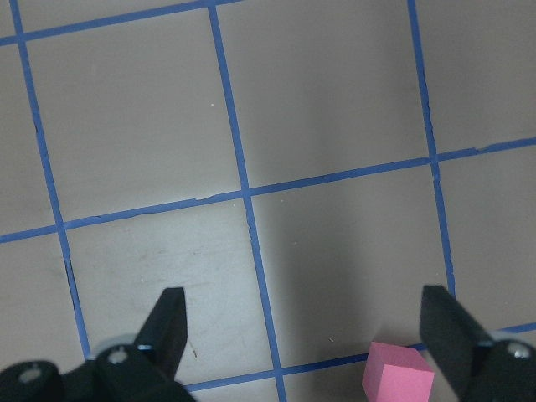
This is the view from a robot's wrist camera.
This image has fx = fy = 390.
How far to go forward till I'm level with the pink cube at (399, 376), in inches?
9.9 inches
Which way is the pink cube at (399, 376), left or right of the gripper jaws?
Right
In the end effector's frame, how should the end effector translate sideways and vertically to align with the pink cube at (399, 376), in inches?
Right 4.9 inches / down 8.7 inches
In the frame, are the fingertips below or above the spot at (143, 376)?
Above
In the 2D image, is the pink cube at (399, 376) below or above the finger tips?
Below
